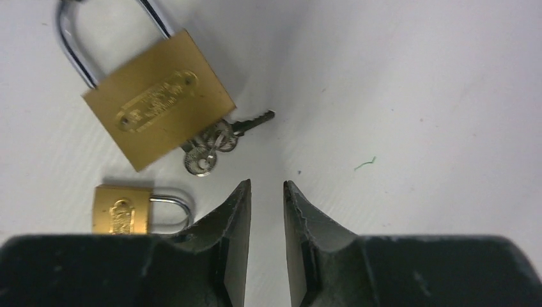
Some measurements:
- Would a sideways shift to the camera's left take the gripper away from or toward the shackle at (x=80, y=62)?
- Toward
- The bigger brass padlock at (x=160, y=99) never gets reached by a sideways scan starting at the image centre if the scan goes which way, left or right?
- Right
